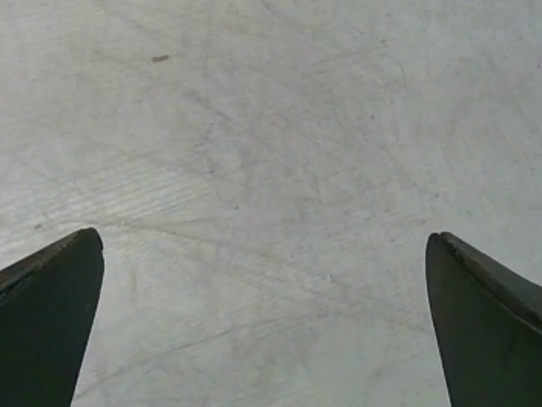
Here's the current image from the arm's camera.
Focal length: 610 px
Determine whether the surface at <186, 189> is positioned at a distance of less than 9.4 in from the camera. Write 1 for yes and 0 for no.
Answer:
0
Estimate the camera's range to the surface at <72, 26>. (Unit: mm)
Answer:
around 363 mm
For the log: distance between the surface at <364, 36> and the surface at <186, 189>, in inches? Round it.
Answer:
around 6 in
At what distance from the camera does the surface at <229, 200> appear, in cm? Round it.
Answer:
around 36 cm
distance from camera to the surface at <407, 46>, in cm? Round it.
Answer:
around 40 cm
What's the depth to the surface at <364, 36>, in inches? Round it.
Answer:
around 16 in
